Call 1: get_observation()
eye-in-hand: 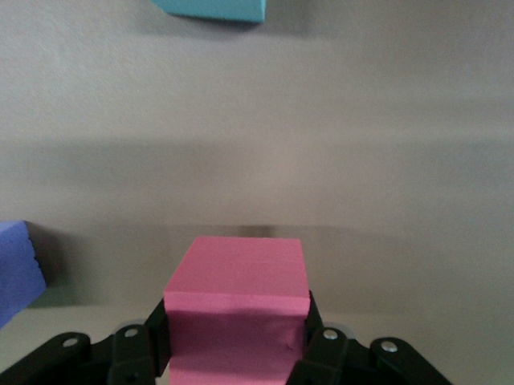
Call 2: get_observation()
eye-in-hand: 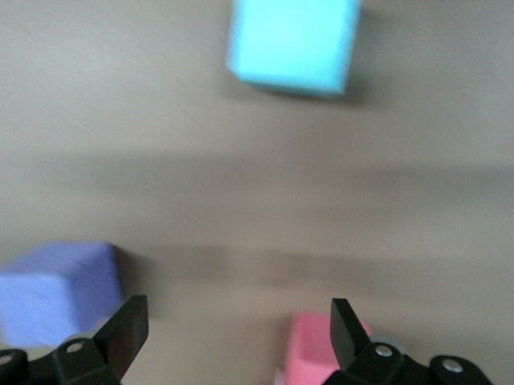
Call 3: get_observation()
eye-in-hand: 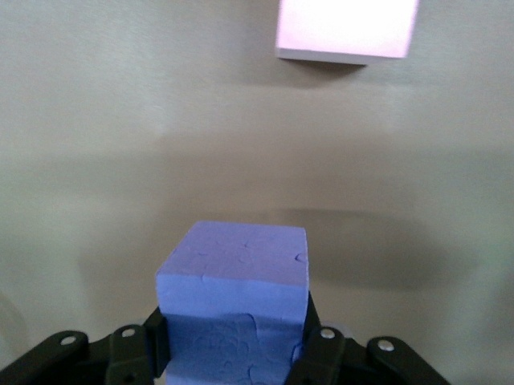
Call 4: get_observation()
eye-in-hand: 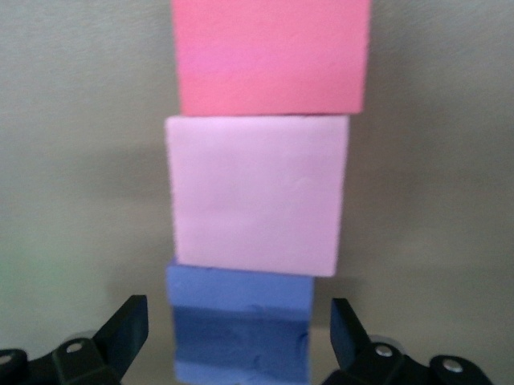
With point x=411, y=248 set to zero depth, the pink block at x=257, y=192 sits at -6.0 centimetres.
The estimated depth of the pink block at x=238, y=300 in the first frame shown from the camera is 12.3 centimetres.
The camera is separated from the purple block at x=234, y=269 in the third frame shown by 12.3 centimetres.
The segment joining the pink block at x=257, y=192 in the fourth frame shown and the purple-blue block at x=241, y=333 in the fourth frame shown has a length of 6.2 centimetres.
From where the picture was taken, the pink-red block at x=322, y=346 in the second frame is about 22.6 centimetres away.
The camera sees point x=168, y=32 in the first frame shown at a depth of 18.4 centimetres.
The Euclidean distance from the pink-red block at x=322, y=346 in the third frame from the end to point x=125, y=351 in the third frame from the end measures 15.0 centimetres.
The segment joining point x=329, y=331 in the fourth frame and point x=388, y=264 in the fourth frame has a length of 6.0 centimetres.
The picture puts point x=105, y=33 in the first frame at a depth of 18.5 centimetres.
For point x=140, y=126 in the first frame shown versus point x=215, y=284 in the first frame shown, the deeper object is point x=140, y=126 in the first frame shown.
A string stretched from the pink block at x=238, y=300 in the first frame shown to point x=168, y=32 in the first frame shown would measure 15.9 centimetres.
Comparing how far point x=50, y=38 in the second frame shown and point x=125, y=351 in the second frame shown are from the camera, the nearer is point x=125, y=351 in the second frame shown.
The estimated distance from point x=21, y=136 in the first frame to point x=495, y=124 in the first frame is 30.7 centimetres.
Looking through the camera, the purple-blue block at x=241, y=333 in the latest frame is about 13.0 centimetres away.
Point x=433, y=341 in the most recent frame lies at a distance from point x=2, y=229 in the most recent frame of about 29.2 centimetres.
